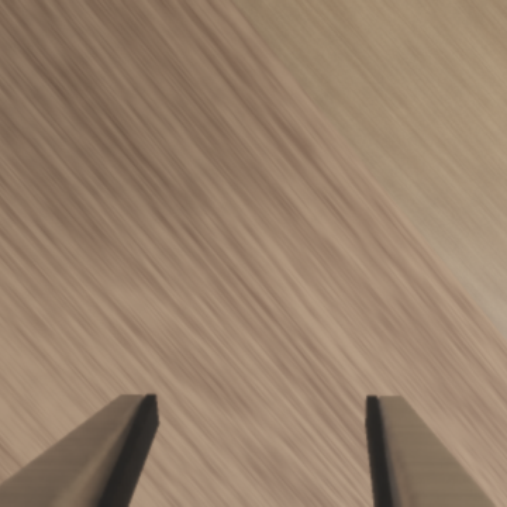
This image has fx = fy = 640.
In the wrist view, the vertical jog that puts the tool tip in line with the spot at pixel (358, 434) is 6.3 cm down.
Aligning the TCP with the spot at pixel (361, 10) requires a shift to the right.
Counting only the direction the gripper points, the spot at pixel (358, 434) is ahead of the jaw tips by 7.3 cm.
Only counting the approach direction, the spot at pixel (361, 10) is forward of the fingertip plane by 11.6 cm.
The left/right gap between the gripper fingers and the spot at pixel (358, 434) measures 2.3 cm to the right.
